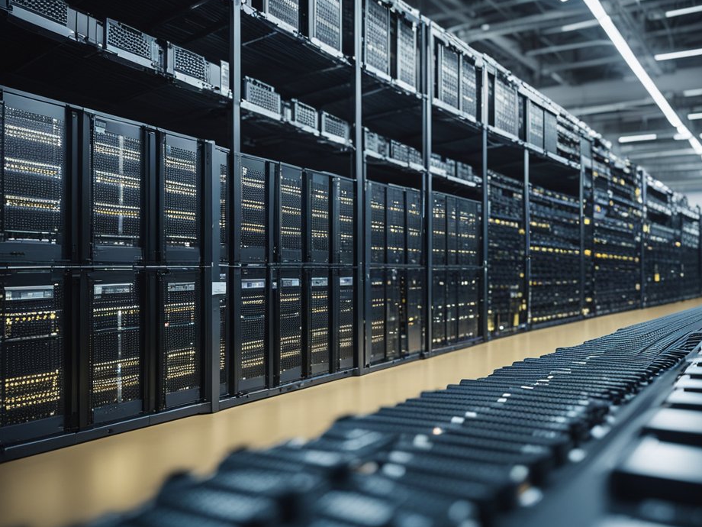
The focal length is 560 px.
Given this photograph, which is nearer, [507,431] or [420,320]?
[507,431]

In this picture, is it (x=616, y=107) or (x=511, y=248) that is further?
(x=616, y=107)

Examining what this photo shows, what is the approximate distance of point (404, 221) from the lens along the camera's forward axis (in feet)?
17.6

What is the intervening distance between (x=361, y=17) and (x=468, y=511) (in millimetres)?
4550

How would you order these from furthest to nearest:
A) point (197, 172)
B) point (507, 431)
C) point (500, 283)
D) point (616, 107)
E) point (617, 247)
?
point (616, 107)
point (617, 247)
point (500, 283)
point (197, 172)
point (507, 431)

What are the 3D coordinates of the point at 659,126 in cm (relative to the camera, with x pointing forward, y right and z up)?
(1711, 977, 434)

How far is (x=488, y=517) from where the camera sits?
38.1 inches

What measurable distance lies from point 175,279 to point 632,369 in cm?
246

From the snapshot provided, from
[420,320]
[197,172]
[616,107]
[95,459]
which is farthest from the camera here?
[616,107]

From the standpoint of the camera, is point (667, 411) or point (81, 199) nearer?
point (667, 411)

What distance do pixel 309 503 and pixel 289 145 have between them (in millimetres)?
4529

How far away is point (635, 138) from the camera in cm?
1696

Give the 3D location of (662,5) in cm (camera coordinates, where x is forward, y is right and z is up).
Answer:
(1030, 597, 494)

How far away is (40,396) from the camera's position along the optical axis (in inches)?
107

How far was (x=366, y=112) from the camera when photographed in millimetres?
6037

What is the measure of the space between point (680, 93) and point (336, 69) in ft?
37.7

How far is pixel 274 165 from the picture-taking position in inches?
155

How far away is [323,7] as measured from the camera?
4335 mm

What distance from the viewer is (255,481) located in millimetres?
1144

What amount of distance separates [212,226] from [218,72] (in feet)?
3.31

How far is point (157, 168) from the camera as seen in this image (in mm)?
3249

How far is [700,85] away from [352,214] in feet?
36.4

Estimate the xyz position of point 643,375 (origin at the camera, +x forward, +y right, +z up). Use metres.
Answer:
(2.35, 1.26, -0.48)
